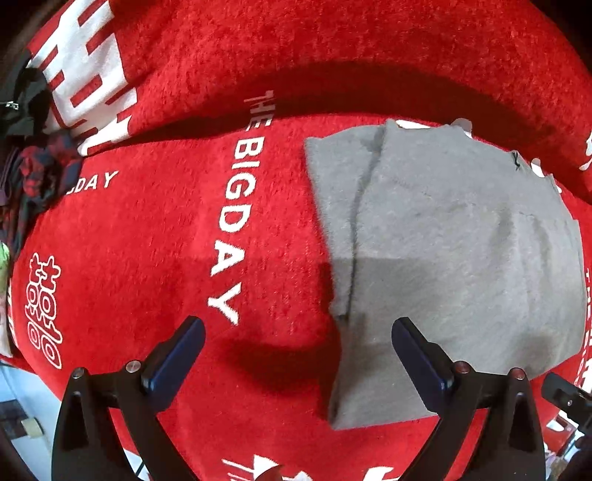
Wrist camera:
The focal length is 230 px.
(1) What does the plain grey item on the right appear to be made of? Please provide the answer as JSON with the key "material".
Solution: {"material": "fabric"}
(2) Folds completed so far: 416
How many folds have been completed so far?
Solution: A total of 416 folds have been completed so far.
(3) Do you think the spot at (x=155, y=229) or the grey garment at (x=436, y=236) is closer to the camera?
Solution: the grey garment
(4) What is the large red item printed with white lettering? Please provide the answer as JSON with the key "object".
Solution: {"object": "cloth"}
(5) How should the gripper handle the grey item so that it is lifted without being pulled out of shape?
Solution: Pinch a folded edge of it gently and lift it slowly, without tugging against the surface beneath.
(6) Which of the spot at pixel (x=396, y=310) or the spot at pixel (x=314, y=93) is the shorter distance from the camera?
Solution: the spot at pixel (x=396, y=310)
(7) What distance separates the spot at pixel (x=249, y=326) from the camera?
Solution: roughly 17.8 cm
(8) How far is it from the grey garment at (x=436, y=236) over to the spot at pixel (x=314, y=93)?
Solution: roughly 18.9 cm
